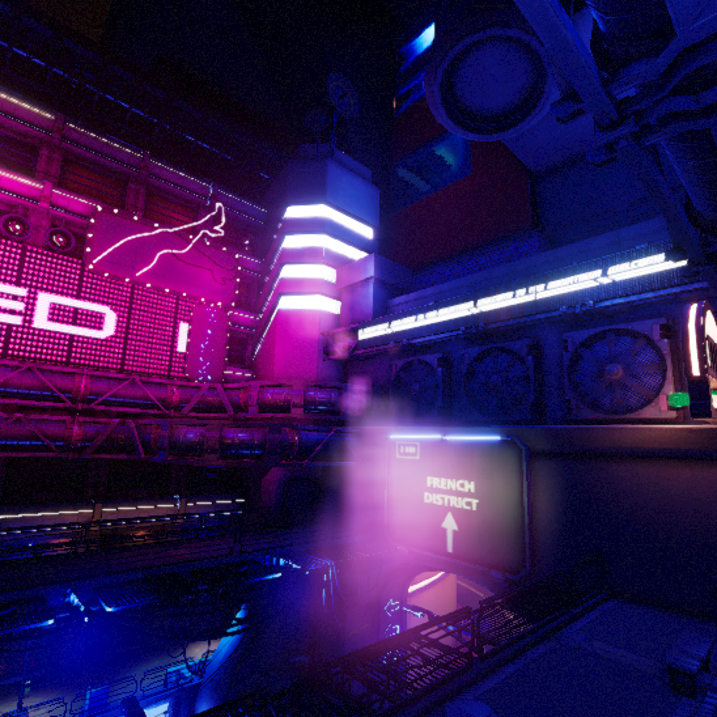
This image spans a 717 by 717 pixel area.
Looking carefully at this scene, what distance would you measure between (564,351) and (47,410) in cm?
2880

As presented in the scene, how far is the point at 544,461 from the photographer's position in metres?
17.3

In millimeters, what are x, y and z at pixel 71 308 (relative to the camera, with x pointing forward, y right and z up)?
(24172, -16869, 2927)

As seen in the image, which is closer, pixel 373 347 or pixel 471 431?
pixel 471 431

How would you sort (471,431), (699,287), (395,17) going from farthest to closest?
(395,17) → (471,431) → (699,287)

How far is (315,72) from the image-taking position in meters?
43.4

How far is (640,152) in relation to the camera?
5.20 m

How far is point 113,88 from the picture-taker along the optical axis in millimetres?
34395

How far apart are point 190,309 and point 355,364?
1236 cm

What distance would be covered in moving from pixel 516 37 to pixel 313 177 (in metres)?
20.0

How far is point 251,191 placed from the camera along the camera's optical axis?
142ft

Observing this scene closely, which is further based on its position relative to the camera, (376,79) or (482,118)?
(376,79)

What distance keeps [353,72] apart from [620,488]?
152ft

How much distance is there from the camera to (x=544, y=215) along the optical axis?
30.0m

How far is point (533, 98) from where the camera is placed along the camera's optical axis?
18.7m

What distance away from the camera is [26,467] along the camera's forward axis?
23.4 meters

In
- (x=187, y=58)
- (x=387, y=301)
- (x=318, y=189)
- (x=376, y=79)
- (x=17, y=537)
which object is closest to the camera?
(x=17, y=537)

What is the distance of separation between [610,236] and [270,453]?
19229mm

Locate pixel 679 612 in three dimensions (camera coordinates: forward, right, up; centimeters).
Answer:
(1335, 1013, -806)

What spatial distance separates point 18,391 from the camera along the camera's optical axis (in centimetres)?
2123

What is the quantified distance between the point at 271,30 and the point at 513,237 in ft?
119

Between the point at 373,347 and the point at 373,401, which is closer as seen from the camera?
the point at 373,401

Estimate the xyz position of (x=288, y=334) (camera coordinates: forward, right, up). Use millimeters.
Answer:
(31303, -5293, 1778)
